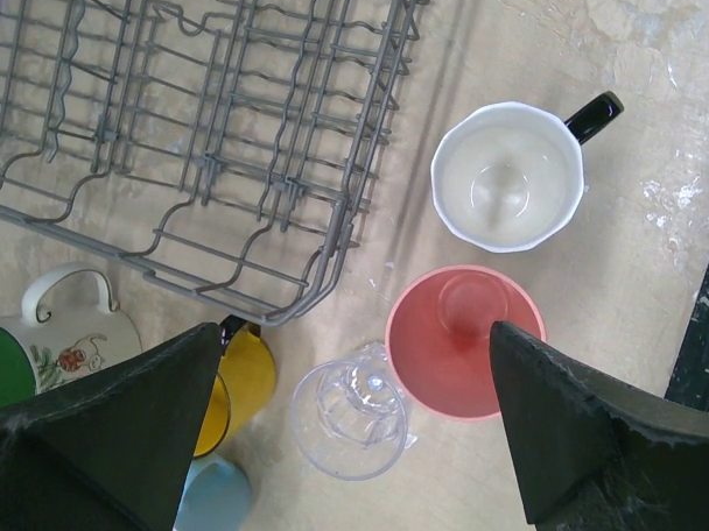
Question: Please identify which of the light blue mug at pixel column 216, row 497 and the yellow mug at pixel column 247, row 375 is closest to the gripper fingertips.
Answer: the yellow mug

